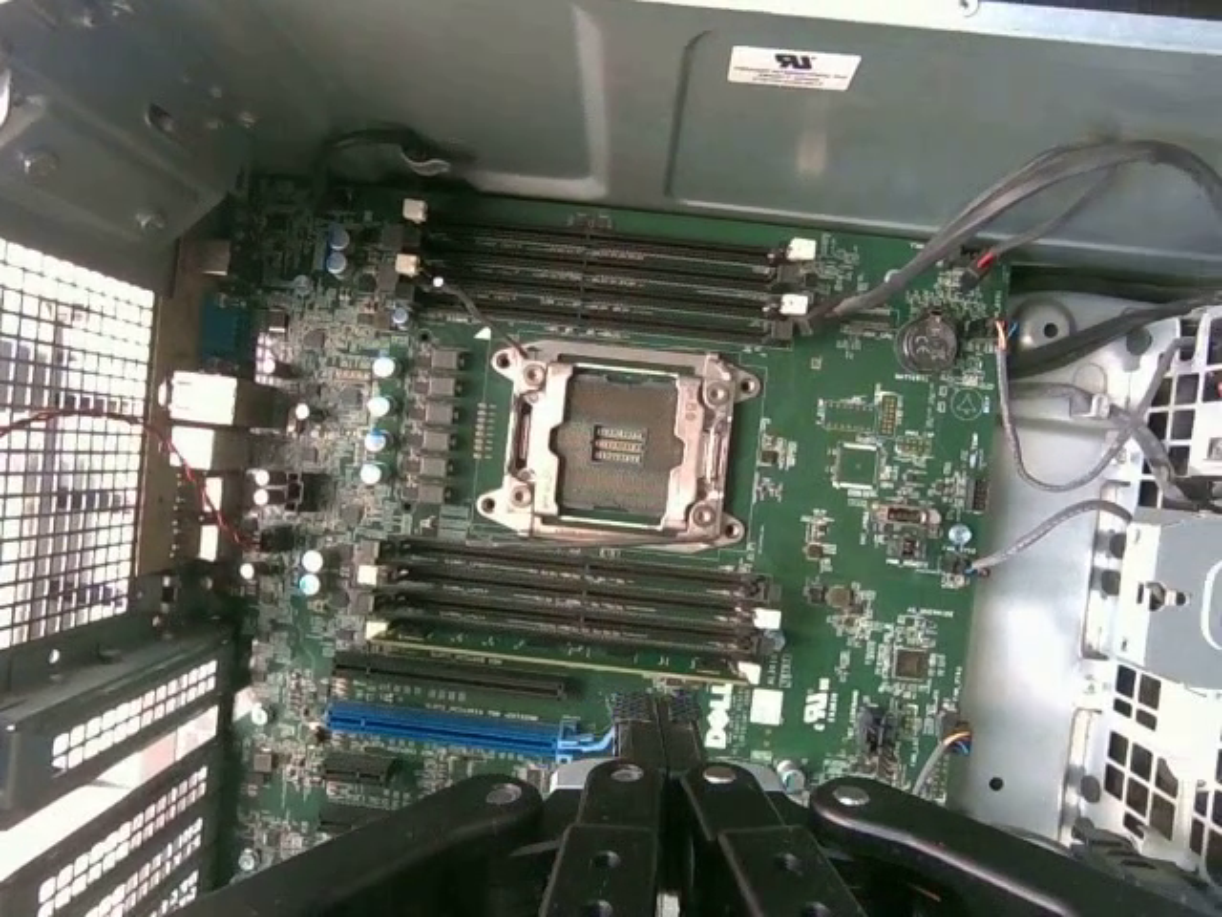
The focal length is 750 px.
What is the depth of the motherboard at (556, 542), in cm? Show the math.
True span ~ 28.2 cm
Edge pixels: (243, 522), (967, 570)
Span in pixels = sqrt((967 - 243)**2 + (570 - 522)**2) = 726 px
Distance = focal length * true span / span in pixels = 750 * 28.2 / 726 = 29.1 cm
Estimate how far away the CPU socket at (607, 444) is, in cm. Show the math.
True span ~ 8.4 cm
Edge pixels: (508, 436), (727, 455)
Span in pixels = sqrt((727 - 508)**2 + (455 - 436)**2) = 220 px
Distance = focal length * true span / span in pixels = 750 * 8.4 / 220 = 28.6 cm
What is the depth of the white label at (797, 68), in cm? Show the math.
True span ~ 3.0 cm
Edge pixels: (731, 63), (854, 74)
Span in pixels = sqrt((854 - 731)**2 + (74 - 63)**2) = 123 px
Distance = focal length * true span / span in pixels = 750 * 3.0 / 123 = 18.3 cm
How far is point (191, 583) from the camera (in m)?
0.284
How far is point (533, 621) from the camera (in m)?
0.292
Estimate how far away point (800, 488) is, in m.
0.290
